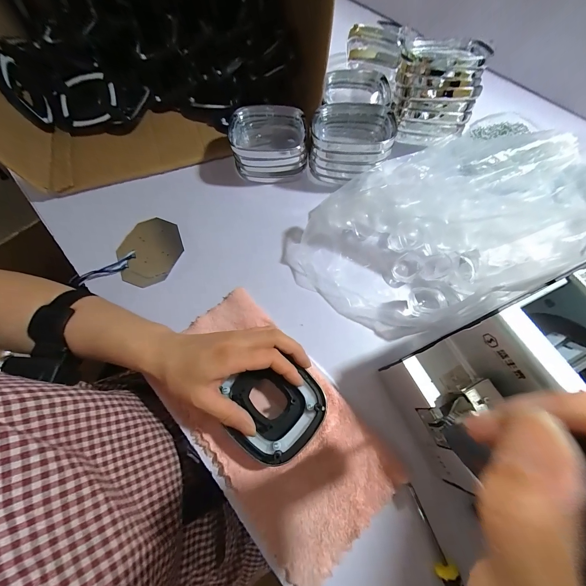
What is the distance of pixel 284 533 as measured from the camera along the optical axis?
0.876 ft

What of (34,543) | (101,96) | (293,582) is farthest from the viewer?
(101,96)

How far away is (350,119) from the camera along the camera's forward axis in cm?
42.5

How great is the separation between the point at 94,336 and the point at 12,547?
16.7 centimetres

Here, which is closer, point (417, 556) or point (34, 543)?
point (34, 543)

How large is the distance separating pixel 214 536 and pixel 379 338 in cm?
32.5

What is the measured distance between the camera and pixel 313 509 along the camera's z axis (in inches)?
10.88

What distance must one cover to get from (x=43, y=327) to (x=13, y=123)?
1.101 ft

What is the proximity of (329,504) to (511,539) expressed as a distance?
9.83 inches

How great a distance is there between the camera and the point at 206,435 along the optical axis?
0.30 metres

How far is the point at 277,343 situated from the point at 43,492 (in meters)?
0.20

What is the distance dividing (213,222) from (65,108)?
297 millimetres

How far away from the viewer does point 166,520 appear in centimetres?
26.0

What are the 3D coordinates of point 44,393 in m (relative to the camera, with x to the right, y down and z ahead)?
(-0.205, 0.082, 0.224)

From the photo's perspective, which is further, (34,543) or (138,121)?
(138,121)

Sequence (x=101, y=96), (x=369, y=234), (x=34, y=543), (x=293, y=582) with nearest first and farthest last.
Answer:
(x=34, y=543), (x=293, y=582), (x=369, y=234), (x=101, y=96)

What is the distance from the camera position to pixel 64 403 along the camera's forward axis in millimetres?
232

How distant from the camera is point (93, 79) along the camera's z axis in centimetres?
44.7

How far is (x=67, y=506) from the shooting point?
188 mm

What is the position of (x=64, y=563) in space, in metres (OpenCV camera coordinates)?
(-0.143, 0.169, 0.170)

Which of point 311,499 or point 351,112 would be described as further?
point 351,112

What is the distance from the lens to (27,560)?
0.525 feet

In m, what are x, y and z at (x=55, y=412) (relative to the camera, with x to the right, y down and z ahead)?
(-0.194, 0.098, 0.222)
